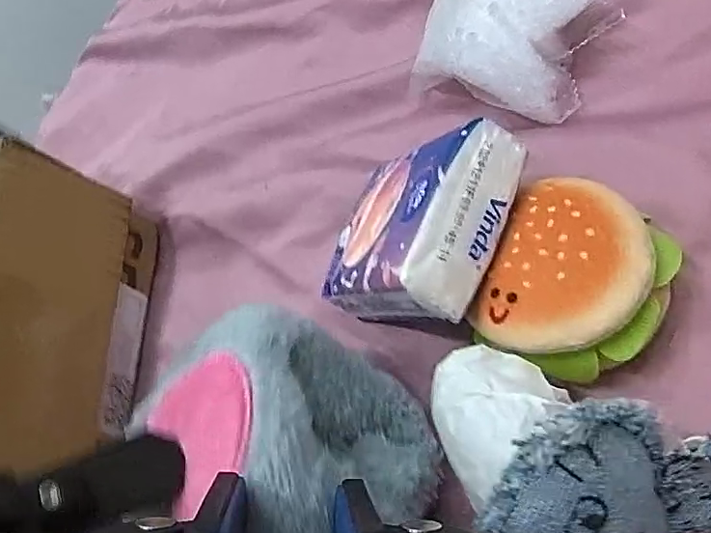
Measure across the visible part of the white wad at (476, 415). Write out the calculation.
Real size ≈ 2.7 cm
Opposite edges: (445, 455), (522, 358)
Size in the image = √((522 - 445)² + (455 - 358)²) = 124 px
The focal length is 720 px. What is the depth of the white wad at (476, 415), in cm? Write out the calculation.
Distance = focal length × real size / size in the image = 720 × 2.7 / 124 = 15.7 cm
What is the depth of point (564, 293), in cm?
15.6
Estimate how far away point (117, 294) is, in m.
0.31
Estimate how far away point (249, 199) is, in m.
0.30
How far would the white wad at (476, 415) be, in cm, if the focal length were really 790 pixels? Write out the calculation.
Distance = focal length × real size / size in the image = 790 × 2.7 / 124 = 17.2 cm
